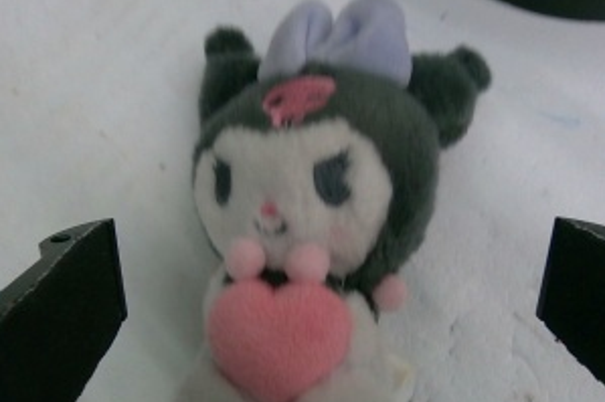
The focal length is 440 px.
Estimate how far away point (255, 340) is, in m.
0.087
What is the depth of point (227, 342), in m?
0.089
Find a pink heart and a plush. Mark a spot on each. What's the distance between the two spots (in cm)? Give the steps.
Pink heart: at (278, 330), depth ≈ 8.7 cm
Plush: at (332, 118), depth ≈ 9.6 cm
Gap across the image ≈ 4.6 cm
Depth gap = 9.6 - 8.7 = 0.9 cm
Straight-line distance = √(gap across the image² + depth gap²) = √(4.6² + 0.9²) = 4.7 cm
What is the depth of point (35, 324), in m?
0.065
